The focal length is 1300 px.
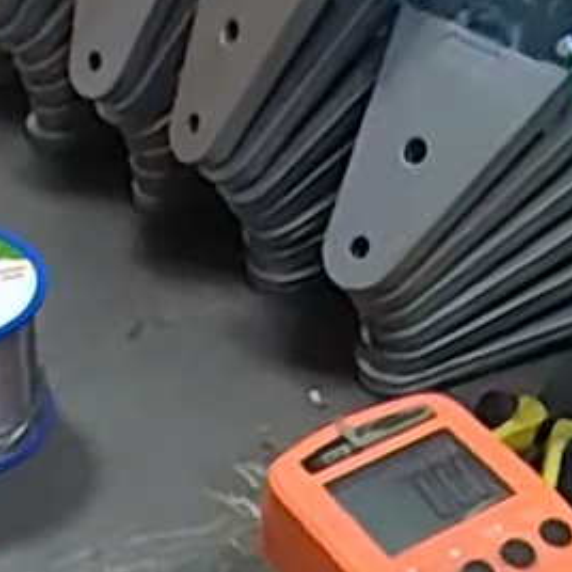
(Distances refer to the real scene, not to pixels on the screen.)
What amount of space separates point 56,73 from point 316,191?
0.161m

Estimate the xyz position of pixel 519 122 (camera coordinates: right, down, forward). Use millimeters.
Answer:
(74, -52, 430)

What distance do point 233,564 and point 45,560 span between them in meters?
0.062

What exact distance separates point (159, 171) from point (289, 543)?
0.264m

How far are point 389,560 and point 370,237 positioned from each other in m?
0.149

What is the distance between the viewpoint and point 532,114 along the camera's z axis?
1.409 feet

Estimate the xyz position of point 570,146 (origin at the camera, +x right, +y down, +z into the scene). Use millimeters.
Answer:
(95, -46, 452)

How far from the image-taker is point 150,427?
18.71 inches

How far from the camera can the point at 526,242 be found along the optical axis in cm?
47.5

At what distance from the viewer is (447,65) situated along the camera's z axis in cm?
44.3

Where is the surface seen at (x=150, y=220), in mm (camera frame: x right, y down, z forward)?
(-60, -29, 572)

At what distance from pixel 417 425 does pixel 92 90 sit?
0.762 ft

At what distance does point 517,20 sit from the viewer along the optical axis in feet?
1.461

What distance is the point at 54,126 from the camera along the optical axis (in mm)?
625

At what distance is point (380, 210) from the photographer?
45.0cm

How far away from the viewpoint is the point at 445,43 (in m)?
0.445

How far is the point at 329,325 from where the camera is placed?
52.8cm
